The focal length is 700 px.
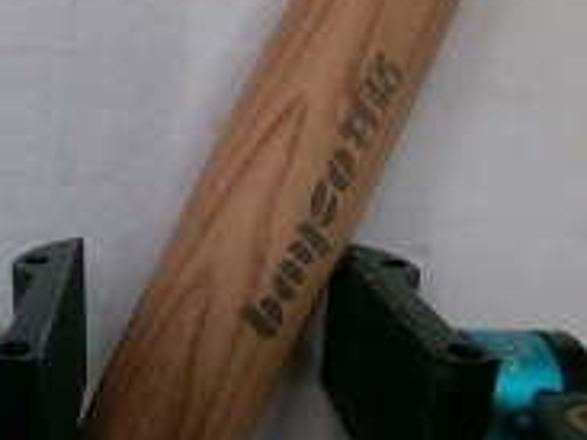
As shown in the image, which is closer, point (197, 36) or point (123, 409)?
point (123, 409)

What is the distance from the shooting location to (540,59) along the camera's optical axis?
0.118m

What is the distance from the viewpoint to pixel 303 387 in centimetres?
11.0

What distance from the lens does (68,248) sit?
3.37 inches

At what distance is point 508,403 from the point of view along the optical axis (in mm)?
77

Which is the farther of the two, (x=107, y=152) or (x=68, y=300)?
(x=107, y=152)

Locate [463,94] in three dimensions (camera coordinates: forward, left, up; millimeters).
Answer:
(116, -25, 19)

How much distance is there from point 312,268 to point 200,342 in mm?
17

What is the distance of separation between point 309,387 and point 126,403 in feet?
0.117

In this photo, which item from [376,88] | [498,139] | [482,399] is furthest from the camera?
[498,139]

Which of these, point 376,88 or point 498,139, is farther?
point 498,139

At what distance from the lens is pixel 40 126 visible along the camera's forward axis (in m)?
0.104

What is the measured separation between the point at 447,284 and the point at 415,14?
0.134ft

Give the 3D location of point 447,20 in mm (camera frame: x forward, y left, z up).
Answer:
(103, -20, 27)

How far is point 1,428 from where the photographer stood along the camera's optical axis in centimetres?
6.5

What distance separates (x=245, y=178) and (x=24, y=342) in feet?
0.118

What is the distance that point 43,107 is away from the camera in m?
0.104

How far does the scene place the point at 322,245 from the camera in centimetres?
9.3

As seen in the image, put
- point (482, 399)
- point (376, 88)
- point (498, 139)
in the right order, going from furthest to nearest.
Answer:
1. point (498, 139)
2. point (376, 88)
3. point (482, 399)

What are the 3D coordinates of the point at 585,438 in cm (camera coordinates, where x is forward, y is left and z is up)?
(6.9, -2.6, -2.0)

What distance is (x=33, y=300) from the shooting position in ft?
0.241

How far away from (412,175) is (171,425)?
0.177 ft

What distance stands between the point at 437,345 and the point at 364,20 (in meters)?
0.044
